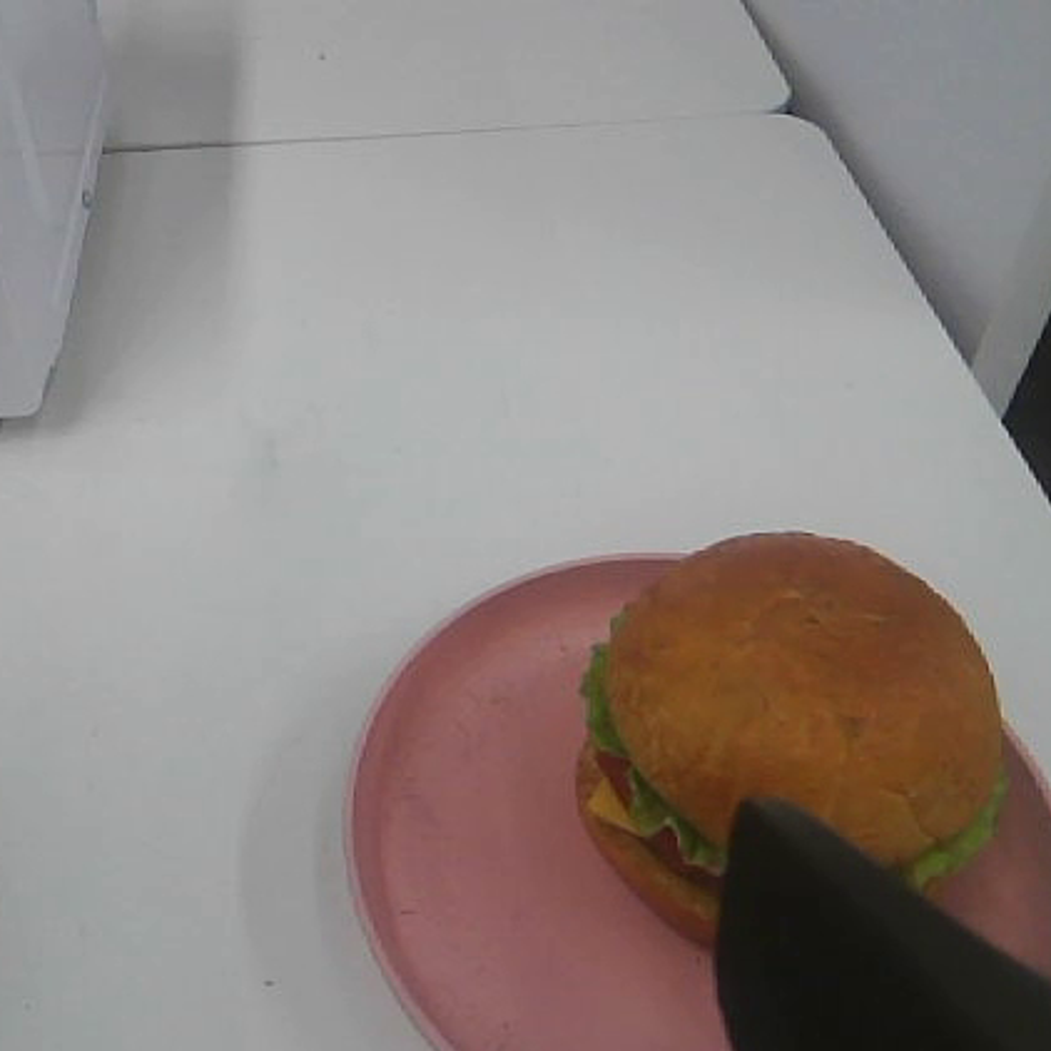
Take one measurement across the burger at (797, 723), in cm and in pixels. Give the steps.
True size ≈ 10.6 cm
Opposite edges: (575, 776), (992, 677)
Size in pixels = sqrt((992 - 575)^2 + (776 - 677)^2) = 429 px
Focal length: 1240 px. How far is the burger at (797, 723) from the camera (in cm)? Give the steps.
Depth = focal length * true size / size in pixels = 1240 * 10.6 / 429 = 30.6 cm
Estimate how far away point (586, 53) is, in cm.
71.4
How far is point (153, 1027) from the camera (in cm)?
35.7
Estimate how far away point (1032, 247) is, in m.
0.55
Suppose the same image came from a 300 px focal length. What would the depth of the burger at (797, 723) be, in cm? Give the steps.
Depth = focal length * true size / size in pixels = 300 * 10.6 / 429 = 7.4 cm
